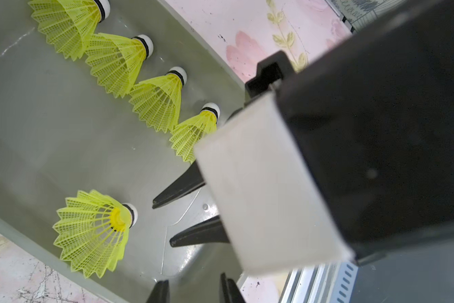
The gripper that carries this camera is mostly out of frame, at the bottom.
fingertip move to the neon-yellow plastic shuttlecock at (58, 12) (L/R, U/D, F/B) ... Left 5.7 in / up 4.4 in / forward 8.7 in
